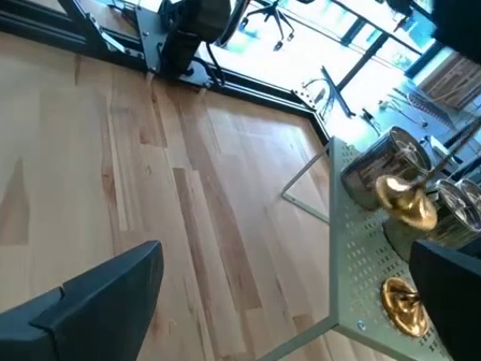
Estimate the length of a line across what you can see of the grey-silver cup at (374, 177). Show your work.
True size ≈ 11.2 cm
Edge pixels: (351, 197), (417, 142)
Size in pixels = sqrt((417 - 351)^2 + (197 - 142)^2) = 86 px
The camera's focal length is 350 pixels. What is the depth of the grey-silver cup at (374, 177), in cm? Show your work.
Depth = focal length * true size / size in pixels = 350 * 11.2 / 86 = 45.6 cm
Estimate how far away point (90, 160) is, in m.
0.461
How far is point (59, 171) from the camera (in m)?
0.428
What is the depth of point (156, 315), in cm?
38.8
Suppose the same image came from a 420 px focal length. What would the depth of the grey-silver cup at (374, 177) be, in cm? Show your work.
Depth = focal length * true size / size in pixels = 420 * 11.2 / 86 = 54.7 cm
